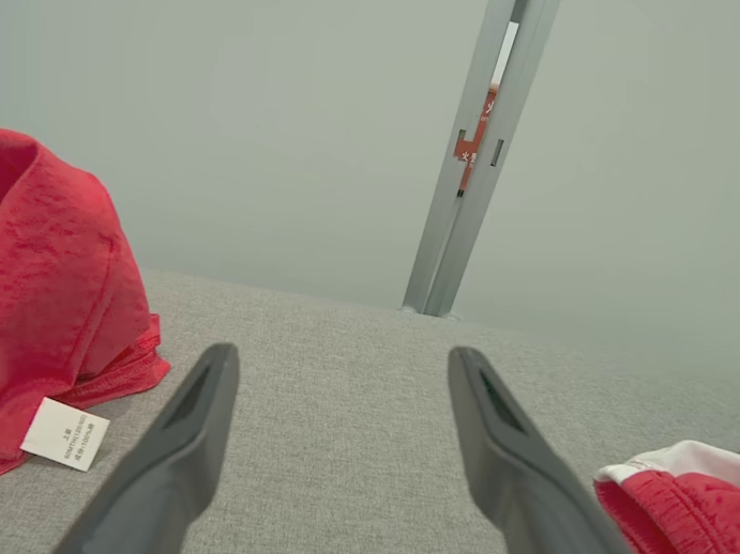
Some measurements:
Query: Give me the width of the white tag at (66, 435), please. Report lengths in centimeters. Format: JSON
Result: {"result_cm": 3.2}
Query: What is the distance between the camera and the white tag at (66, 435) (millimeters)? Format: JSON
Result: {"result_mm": 242}
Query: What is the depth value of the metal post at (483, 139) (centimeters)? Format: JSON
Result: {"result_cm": 67.2}
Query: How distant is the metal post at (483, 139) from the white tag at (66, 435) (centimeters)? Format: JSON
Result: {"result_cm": 61.9}
